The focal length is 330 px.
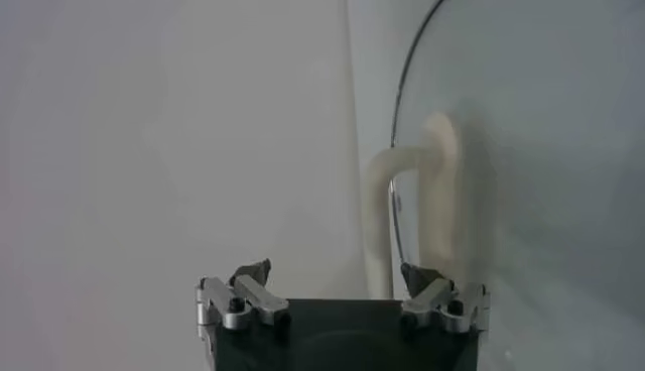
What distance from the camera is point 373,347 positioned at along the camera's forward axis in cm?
13.4

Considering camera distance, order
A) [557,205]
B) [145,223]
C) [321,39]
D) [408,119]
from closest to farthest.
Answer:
[557,205]
[408,119]
[321,39]
[145,223]

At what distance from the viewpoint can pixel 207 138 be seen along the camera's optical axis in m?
0.446

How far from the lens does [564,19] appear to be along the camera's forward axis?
0.116 meters

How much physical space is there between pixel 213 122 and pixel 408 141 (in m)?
0.278

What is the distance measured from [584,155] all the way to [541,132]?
2.1 cm

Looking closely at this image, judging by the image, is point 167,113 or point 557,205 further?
point 167,113

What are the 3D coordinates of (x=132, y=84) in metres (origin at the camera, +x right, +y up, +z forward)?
(-0.242, 0.136, 0.419)

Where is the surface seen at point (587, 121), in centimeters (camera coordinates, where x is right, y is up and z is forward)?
(9.1, 2.4, 11.3)

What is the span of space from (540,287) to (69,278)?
1.903 feet

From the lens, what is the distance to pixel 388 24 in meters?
0.286

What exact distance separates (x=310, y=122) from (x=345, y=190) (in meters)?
0.108

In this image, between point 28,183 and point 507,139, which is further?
point 28,183

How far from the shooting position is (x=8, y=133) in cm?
42.2

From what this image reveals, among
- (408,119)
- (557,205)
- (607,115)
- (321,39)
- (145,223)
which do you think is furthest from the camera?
(145,223)

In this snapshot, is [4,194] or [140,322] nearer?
[4,194]

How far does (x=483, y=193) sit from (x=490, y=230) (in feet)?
0.065

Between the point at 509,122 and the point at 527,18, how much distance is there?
0.138 ft

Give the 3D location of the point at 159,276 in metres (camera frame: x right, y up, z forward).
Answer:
(-0.242, -0.127, 0.491)

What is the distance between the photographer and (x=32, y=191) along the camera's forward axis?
1.453 feet

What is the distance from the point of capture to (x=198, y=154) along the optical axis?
45.0 cm

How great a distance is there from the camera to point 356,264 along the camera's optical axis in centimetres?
51.9

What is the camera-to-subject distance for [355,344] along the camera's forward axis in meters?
0.136
